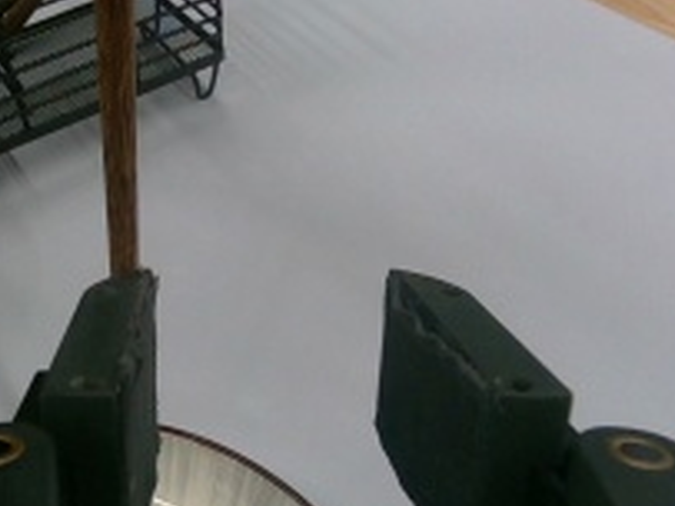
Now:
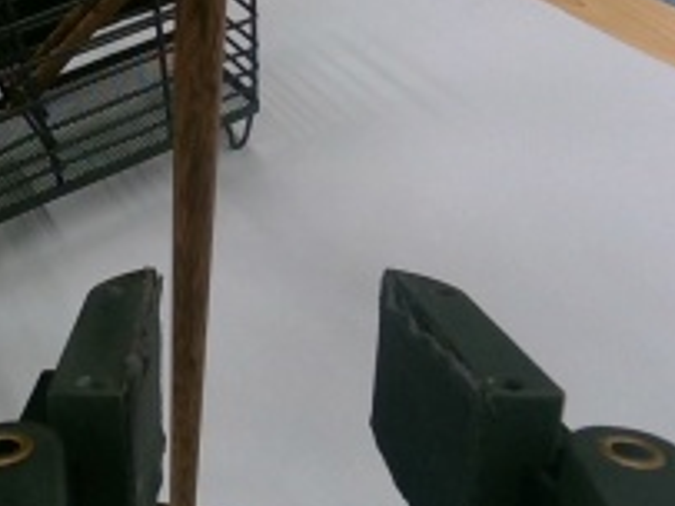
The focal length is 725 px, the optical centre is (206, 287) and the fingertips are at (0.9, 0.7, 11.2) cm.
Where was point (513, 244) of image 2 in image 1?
[476, 190]
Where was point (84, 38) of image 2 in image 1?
out of view
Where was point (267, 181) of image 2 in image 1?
[233, 129]
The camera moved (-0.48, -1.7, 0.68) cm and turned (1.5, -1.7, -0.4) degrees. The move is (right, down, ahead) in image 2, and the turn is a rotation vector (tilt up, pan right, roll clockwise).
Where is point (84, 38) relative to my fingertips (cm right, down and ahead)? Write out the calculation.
Match in image 1: out of view, so can't triangulate
Estimated depth ≈ 32.7 cm
Right of the camera = (x − centre x) × depth ÷ focal length = (84 − 206) × 32.7 ÷ 725 = -5.5 cm
Down from the camera = (y − centre y) × depth ÷ focal length = (38 − 287) × 32.7 ÷ 725 = -11.2 cm
Offset = (right, down, depth) − fingertips = (-5.5, -11.2, 32.7) − (0.9, 0.7, 11.2) = (-6.4, -11.9, 21.5) cm
Would the fingertips close on that exact spot? no
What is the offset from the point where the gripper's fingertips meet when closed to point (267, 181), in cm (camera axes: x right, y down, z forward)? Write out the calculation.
Match in image 1: (233, 129)
Lens distortion: small
With the camera's turn undone = (233, 129) rotated by (-1.5, 1.7, 0.4) degrees = (255, 149)
Parallax in y = 149 − 181 = -32 px
Pixels from centre = 149 − 287 = -138 px
Depth = (focal length × move down − pixels from centre × move ahead) ÷ parallax = (725 × (-1.7) − (-138) × 0.68) ÷ (-32) = (-1232.5 − (-93.84)) ÷ (-32) = -1138.66 ÷ (-32) = 35.6 cm
Right of the camera = (x − centre x) × depth ÷ focal length = (267 − 206) × 35.6 ÷ 725 = 3.0 cm
Down from the camera = (y − centre y) × depth ÷ focal length = (181 − 287) × 35.6 ÷ 725 = -5.2 cm
Offset = (right, down, depth) − fingertips = (3.0, -5.2, 35.6) − (0.9, 0.7, 11.2) = (2.1, -5.9, 24.4) cm
Would the fingertips close on that exact spot? no
